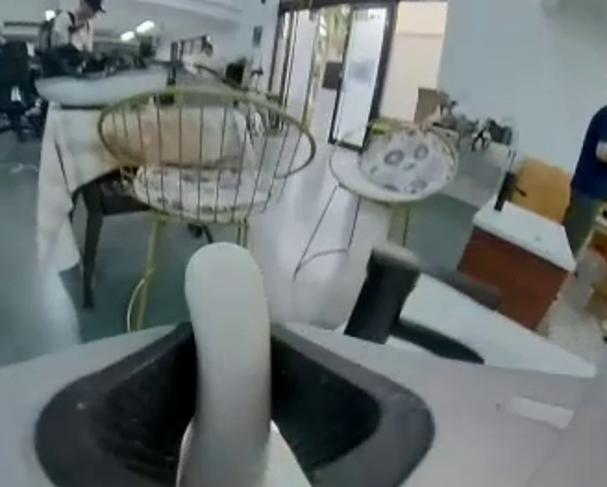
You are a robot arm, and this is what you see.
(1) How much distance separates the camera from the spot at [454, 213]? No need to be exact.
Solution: From where the picture was taken, the spot at [454, 213] is about 2.9 m away.
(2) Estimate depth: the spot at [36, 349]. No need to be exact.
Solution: From where the picture was taken, the spot at [36, 349] is about 0.6 m away.
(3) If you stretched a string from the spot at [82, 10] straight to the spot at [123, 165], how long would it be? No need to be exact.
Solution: A straight line from the spot at [82, 10] to the spot at [123, 165] would be 2.2 m long.
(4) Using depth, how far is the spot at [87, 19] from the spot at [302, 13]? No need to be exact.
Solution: The real-world distance between the spot at [87, 19] and the spot at [302, 13] is approximately 4.2 m.
